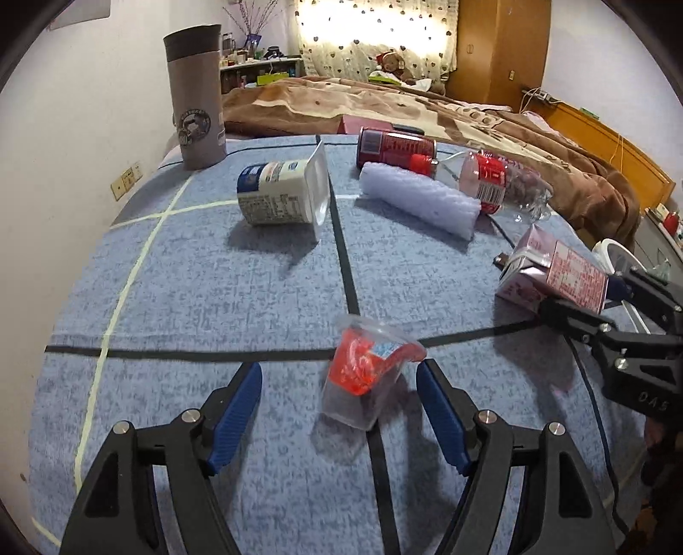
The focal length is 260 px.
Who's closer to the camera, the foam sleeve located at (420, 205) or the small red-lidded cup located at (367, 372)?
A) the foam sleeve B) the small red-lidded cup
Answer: B
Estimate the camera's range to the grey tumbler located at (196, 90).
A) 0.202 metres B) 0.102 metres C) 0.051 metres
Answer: A
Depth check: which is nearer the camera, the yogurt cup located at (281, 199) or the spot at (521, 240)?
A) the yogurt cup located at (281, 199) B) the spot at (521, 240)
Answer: B
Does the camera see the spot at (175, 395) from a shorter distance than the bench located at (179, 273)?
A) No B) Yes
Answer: B
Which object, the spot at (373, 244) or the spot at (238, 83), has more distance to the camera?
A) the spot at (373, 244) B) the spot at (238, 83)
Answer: B
